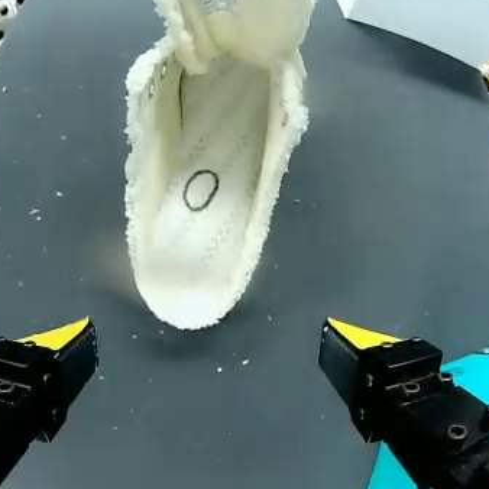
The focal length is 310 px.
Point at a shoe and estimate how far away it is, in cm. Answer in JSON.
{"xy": [210, 165], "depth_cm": 22.1}
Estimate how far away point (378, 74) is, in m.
0.274
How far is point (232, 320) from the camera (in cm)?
20.9
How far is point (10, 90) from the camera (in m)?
0.230
